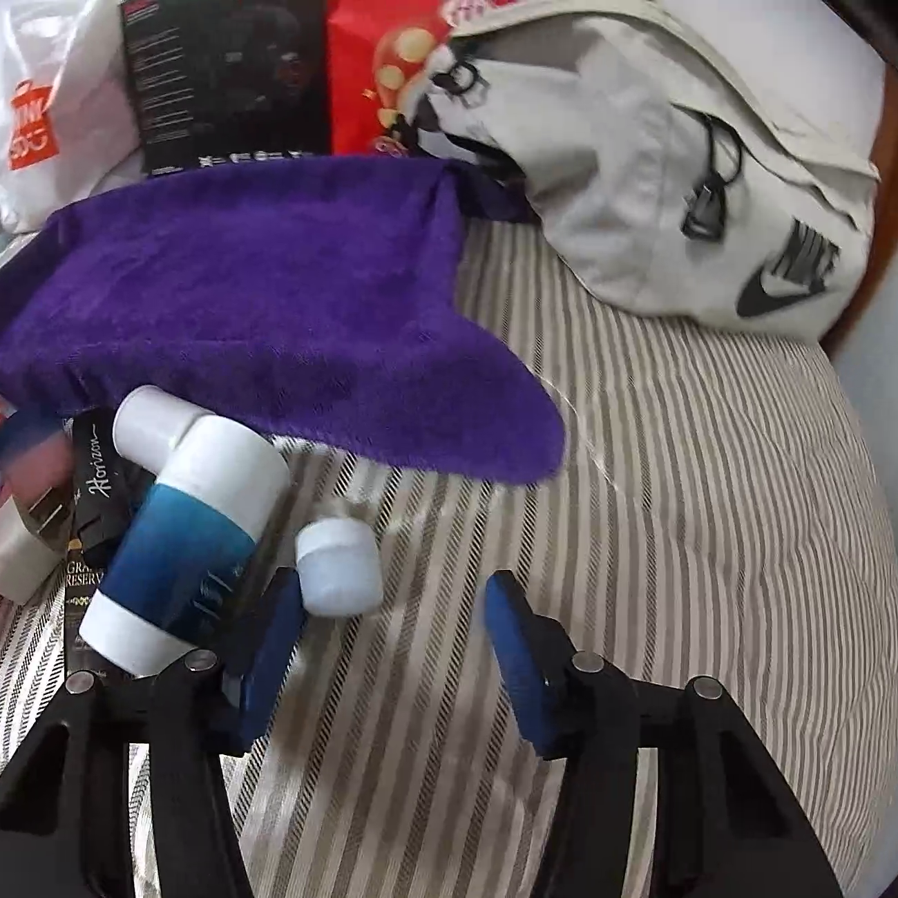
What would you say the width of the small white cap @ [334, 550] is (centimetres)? Roughly 2.3 centimetres
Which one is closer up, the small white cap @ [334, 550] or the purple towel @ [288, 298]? The small white cap
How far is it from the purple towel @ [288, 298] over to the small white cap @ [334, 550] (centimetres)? Roughly 13.5 centimetres
